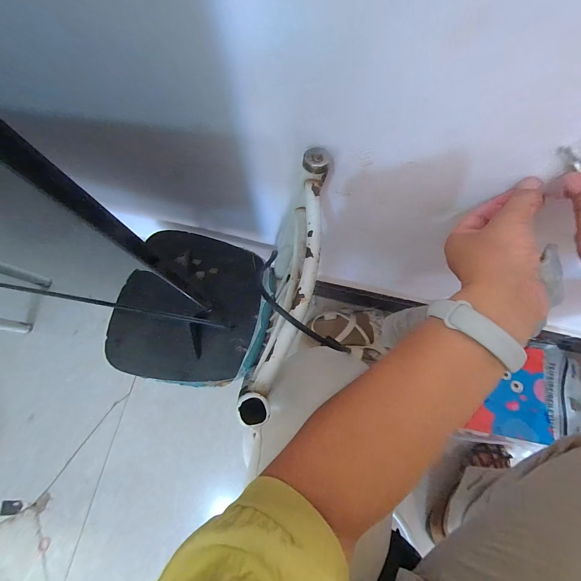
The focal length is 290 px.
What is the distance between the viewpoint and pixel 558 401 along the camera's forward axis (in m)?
0.640

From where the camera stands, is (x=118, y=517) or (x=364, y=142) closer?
(x=364, y=142)

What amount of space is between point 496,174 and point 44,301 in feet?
3.131

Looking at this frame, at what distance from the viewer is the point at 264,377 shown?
0.229 m

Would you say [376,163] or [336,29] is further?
[376,163]

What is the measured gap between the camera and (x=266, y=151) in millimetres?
299

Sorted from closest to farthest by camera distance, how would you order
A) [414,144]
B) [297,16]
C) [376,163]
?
1. [297,16]
2. [414,144]
3. [376,163]

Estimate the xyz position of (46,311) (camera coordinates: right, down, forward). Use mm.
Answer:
(-639, 56, 751)

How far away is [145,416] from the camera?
66.7 cm

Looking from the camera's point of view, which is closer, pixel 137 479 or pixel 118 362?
pixel 118 362

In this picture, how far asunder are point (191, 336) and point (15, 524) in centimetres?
55.6

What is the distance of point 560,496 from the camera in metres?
0.333

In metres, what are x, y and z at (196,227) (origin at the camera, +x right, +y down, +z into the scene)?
(-0.187, -0.125, 0.568)

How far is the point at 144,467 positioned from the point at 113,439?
9.3 cm

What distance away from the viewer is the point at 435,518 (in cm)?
58.1

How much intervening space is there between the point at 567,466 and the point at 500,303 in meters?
0.308

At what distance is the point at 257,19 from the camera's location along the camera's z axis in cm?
19.1

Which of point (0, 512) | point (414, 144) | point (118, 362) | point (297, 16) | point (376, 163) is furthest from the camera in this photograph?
point (0, 512)

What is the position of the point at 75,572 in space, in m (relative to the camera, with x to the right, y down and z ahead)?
(-0.415, 0.546, 0.554)

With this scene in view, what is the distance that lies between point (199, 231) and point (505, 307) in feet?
1.659

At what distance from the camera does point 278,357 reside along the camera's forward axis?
23.4 cm

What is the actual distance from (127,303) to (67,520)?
493 millimetres

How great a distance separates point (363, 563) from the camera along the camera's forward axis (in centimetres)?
28.5
